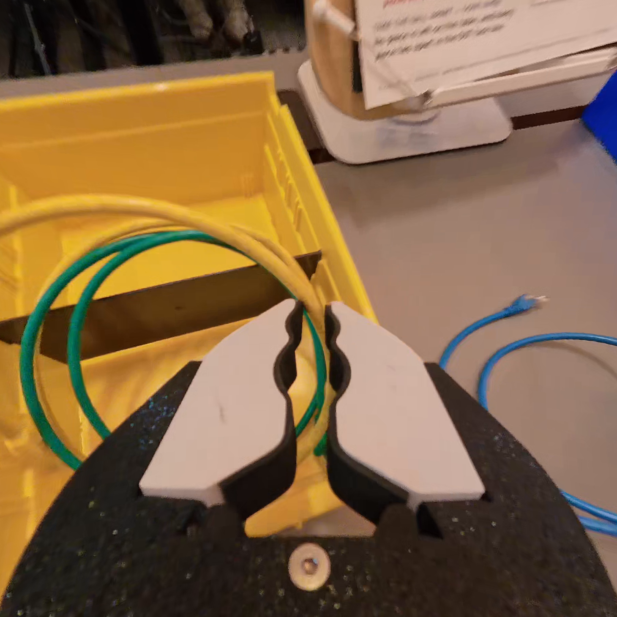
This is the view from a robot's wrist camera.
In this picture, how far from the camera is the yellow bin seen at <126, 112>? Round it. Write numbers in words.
twenty-five centimetres
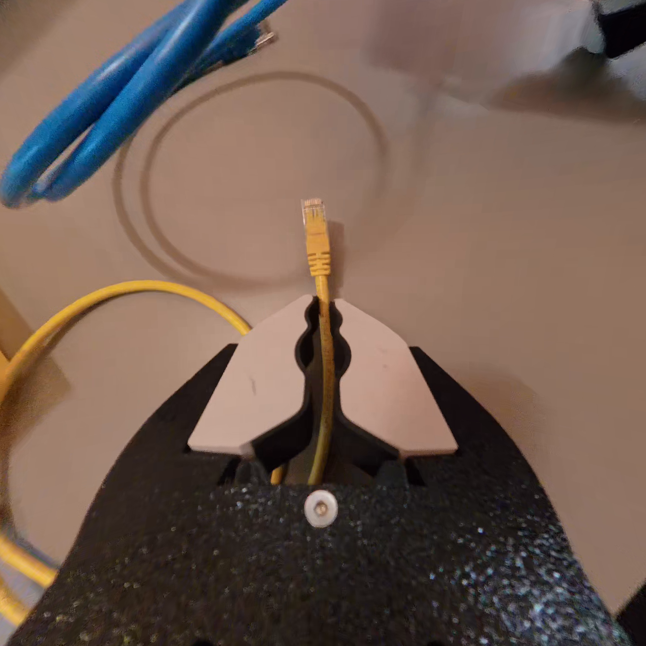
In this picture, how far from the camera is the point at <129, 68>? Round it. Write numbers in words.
six centimetres
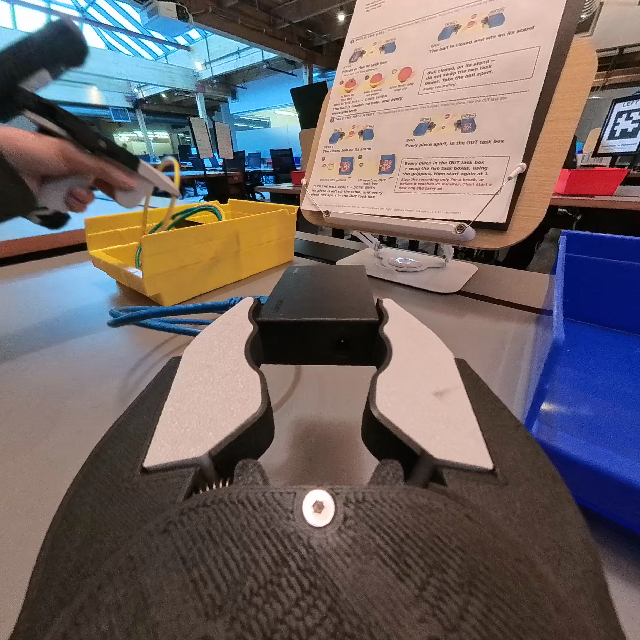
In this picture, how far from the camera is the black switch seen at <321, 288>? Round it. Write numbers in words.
fourteen centimetres
